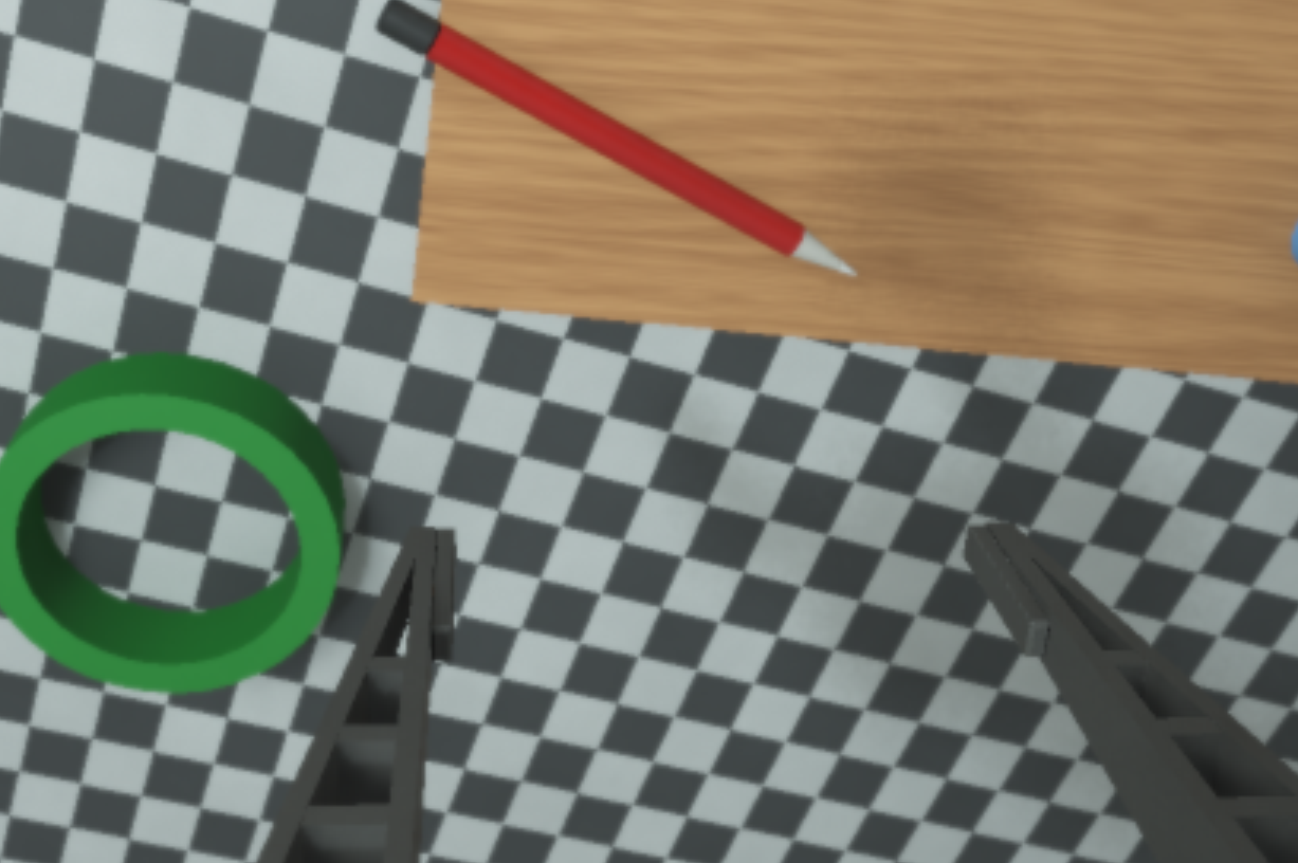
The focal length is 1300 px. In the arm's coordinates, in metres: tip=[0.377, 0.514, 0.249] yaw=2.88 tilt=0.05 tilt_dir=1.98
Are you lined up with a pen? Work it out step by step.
Pen: at (601, 131)
Going straight down, the gripper lands at: (578, 141)
Gap right in the picture ≈ 0.006 m
Gap up in the picture ≈ 0.003 m
Picture right, in the arm's axes = (cos(yaw), sin(yaw)) = (cos(2.88), sin(2.88)) = (-0.966, 0.259)
Picture up, in the arm's axes = (-sin(yaw), cos(yaw)) = (-0.259, -0.966)
Move = gap right × picture right + gap up × picture up = 0.006 × (-0.966, 0.259) + 0.003 × (-0.259, -0.966) = (-0.007, -0.001) m
Target = tip + move = (0.377, 0.514) + (-0.007, -0.001) = (0.370, 0.513) m
Distance to move = √((-0.007)² + (-0.001)²) = 0.007 m
Lined up (within 0.02 m)? 0.007 < 0.02, so yes
